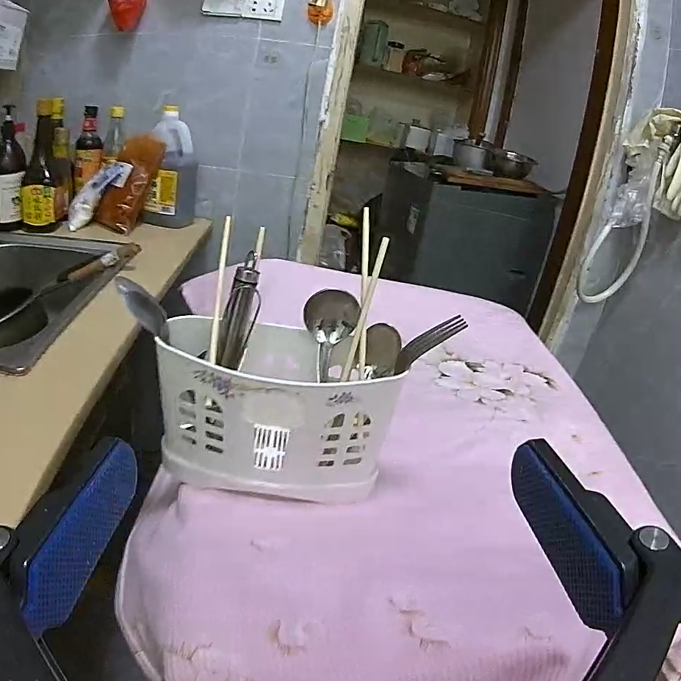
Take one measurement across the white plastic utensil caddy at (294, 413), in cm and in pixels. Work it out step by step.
Real size ≈ 17.4 cm
Endpoints: (161, 395), (389, 426)
Size in the image = √((389 − 161)² + (426 − 395)²) = 230 px
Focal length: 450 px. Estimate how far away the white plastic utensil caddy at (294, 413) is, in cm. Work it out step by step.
Distance = focal length × real size / size in the image = 450 × 17.4 / 230 = 34.0 cm
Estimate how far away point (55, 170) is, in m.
0.756
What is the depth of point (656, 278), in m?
0.890
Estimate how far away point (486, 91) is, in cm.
195.0
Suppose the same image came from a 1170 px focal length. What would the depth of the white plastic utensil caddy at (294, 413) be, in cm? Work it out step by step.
Distance = focal length × real size / size in the image = 1170 × 17.4 / 230 = 88.5 cm
